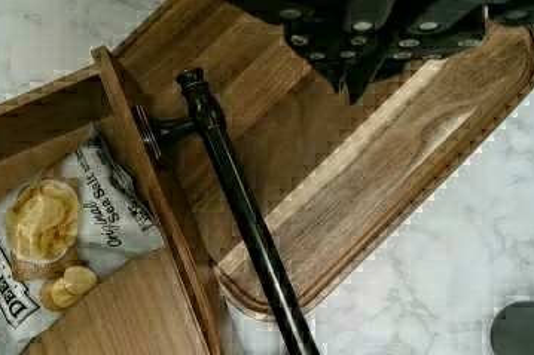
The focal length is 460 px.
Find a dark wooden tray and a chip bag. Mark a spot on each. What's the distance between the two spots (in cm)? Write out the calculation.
Dark wooden tray: at (380, 168), depth ≈ 43.3 cm
Chip bag: at (45, 244), depth ≈ 37.7 cm
Difference across the image ≈ 29.6 cm
Depth difference = 43.3 − 37.7 = 5.6 cm
Total distance = √(difference across the image² + depth difference²) = √(29.6² + 5.6²) = 30.1 cm
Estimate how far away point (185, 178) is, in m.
0.439
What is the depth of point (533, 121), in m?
0.439
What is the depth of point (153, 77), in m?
0.456
